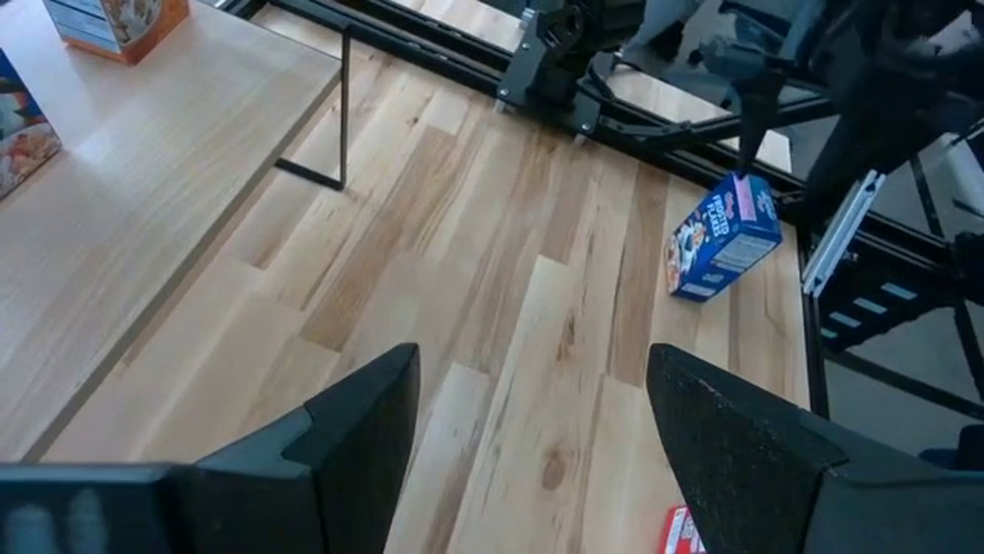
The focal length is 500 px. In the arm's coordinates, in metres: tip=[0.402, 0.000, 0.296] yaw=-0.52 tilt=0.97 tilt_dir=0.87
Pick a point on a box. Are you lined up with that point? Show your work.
Box: pixel (729, 233)
Going straight down, the gripper lands at: (406, 540)
Error right in the image ~ 0.256 m
Error up in the image ~ 0.242 m
Image right, in the arm's axes = (cos(yaw), sin(yaw)) = (cos(-0.52), sin(-0.52)) = (0.868, -0.497)
Image up, in the arm's axes = (-sin(yaw), cos(yaw)) = (0.497, 0.868)
Move = error right * image right + error up * image up = 0.256 * (0.868, -0.497) + 0.242 * (0.497, 0.868) = (0.342, 0.083) m
Goal = tip + move = (0.402, 0.000) + (0.342, 0.083) = (0.744, 0.083) m
Length of the move = sqrt(0.342**2 + 0.083**2) = 0.352 m
Lined up (within 0.02 m)? 0.352 >= 0.02, so no
